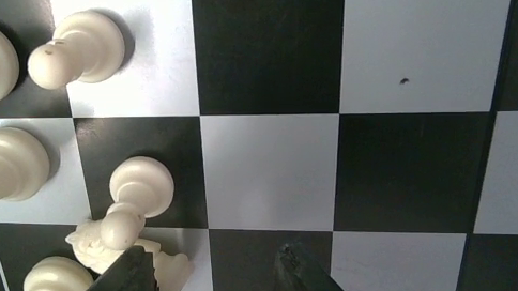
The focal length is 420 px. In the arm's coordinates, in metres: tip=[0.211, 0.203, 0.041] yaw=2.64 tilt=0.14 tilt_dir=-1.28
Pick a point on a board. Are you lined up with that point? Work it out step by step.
Board: pixel (329, 74)
Spot straight below the gripper: (219, 228)
Offset right in the image ≈ 0.023 m
Offset up in the image ≈ 0.043 m
Image right, in the arm's axes = (cos(yaw), sin(yaw)) = (cos(2.64), sin(2.64)) = (-0.877, 0.481)
Image up, in the arm's axes = (-sin(yaw), cos(yaw)) = (-0.481, -0.877)
Move = offset right × image right + offset up × image up = 0.023 × (-0.877, 0.481) + 0.043 × (-0.481, -0.877) = (-0.041, -0.027) m
New position = tip + move = (0.211, 0.203) + (-0.041, -0.027) = (0.170, 0.176) m
Distance to move = √((-0.041)² + (-0.027)²) = 0.049 m
Lined up (within 0.02 m)? 0.049 ≥ 0.02, so no
